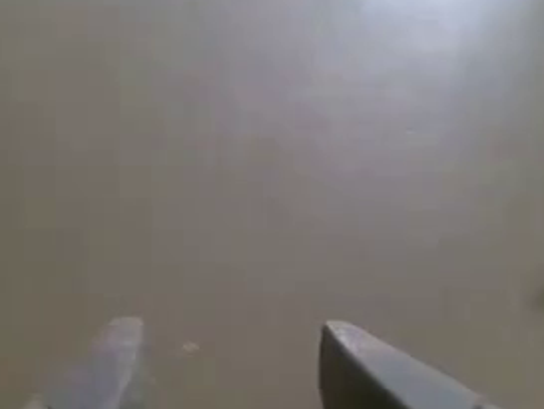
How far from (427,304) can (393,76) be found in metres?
0.078

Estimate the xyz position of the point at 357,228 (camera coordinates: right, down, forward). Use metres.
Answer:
(0.024, 0.007, 0.190)

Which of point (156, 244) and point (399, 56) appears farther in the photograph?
point (399, 56)

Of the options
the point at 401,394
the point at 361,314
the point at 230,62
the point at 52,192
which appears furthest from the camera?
the point at 230,62

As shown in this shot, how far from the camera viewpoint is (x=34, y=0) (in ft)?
0.807

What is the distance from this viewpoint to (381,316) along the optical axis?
177mm

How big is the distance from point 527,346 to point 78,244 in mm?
127

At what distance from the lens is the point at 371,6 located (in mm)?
234

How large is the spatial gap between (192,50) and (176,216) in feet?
0.217

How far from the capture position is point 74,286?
0.185 metres

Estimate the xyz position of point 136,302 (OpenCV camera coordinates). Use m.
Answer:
(-0.039, 0.028, 0.182)

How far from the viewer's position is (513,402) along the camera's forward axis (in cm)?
16.4

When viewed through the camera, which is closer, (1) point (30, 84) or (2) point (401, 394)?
(2) point (401, 394)

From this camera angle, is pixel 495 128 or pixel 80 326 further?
pixel 495 128

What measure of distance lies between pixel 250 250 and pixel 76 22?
0.382ft

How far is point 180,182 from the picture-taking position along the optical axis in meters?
0.201

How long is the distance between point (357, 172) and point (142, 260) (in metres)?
0.070

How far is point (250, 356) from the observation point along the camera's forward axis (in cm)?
17.2

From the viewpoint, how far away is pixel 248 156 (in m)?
0.205

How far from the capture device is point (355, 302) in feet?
0.588

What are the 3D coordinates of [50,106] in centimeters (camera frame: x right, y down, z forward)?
(-7.7, -3.4, 21.9)

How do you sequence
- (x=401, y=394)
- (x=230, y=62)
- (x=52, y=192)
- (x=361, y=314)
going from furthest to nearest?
(x=230, y=62), (x=52, y=192), (x=361, y=314), (x=401, y=394)

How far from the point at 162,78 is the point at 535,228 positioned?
0.412ft
